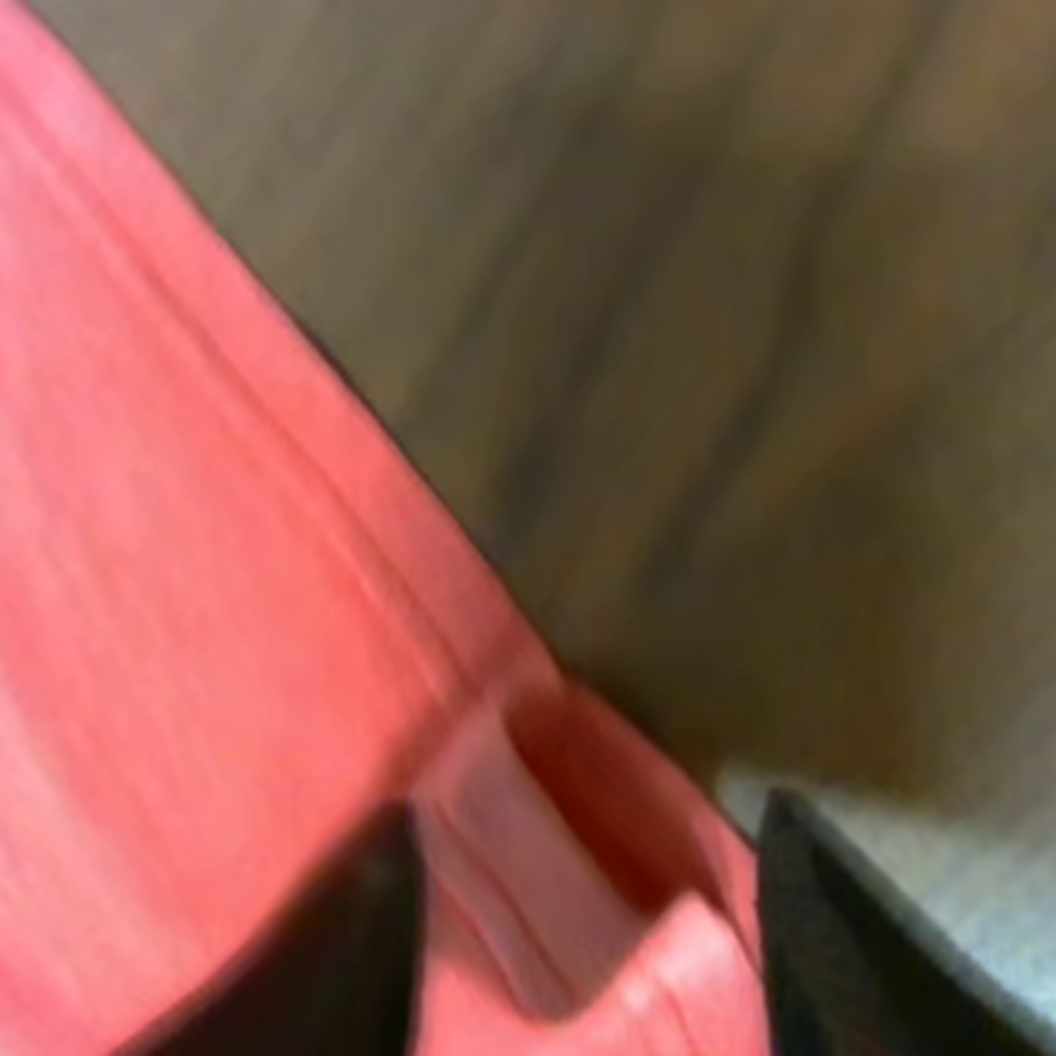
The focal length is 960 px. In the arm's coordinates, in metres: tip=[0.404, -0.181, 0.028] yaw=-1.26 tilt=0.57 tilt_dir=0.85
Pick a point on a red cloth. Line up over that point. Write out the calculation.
Red cloth: at (86, 620)
Where the gripper would land: (664, 797)
Gap right in the picture ≈ -0.102 m
Gap up in the picture ≈ 0.021 m
Picture right, in the arm's axes = (cos(yaw), sin(yaw)) = (cos(-1.26), sin(-1.26)) = (0.306, -0.952)
Picture up, in the arm's axes = (-sin(yaw), cos(yaw)) = (0.952, 0.306)
Move = gap right * picture right + gap up * picture up = -0.102 * (0.306, -0.952) + 0.021 * (0.952, 0.306) = (-0.011, 0.104) m
New position = tip + move = (0.404, -0.181) + (-0.011, 0.104) = (0.393, -0.077) m
Distance to move = sqrt((-0.011)^2 + 0.104^2) = 0.105 m
Lined up before moving (within 0.02 m)? 0.105 >= 0.02, so no
